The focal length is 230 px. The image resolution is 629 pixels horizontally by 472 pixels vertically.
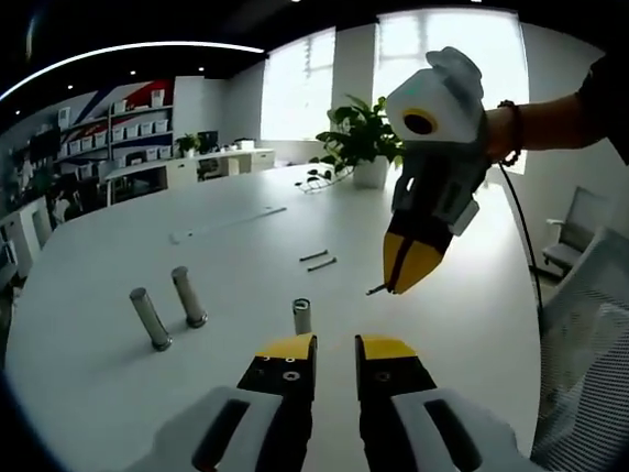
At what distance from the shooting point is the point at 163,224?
0.480 metres

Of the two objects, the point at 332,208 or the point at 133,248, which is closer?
the point at 133,248

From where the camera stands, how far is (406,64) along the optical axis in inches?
75.00

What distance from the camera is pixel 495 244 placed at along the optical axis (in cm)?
41.0

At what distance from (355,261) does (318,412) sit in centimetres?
24.3

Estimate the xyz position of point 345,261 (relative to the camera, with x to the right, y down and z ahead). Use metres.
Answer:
(0.048, 0.039, 0.355)

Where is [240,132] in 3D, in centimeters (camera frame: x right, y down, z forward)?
(-169.1, -229.2, 465.9)

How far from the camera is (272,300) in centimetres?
26.7

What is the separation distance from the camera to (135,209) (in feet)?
1.973

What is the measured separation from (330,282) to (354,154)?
1.939ft

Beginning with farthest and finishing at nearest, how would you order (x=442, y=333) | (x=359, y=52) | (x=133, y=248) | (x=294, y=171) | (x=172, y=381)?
(x=359, y=52), (x=294, y=171), (x=133, y=248), (x=442, y=333), (x=172, y=381)

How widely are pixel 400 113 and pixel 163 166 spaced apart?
9.868 ft

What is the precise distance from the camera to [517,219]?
5.152 ft

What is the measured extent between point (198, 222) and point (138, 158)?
16.483 ft

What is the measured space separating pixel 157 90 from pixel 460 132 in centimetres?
581.9

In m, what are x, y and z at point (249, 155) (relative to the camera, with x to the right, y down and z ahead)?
(-0.991, -1.192, 3.245)

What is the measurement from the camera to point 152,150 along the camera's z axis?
389.7 cm

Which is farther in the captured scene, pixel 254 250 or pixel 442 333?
pixel 254 250

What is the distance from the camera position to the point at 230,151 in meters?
3.321

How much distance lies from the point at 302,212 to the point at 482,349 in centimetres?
46.9

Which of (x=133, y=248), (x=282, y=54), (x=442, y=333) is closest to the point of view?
(x=442, y=333)

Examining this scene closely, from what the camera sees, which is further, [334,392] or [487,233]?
[487,233]

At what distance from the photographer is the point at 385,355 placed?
8.2 cm
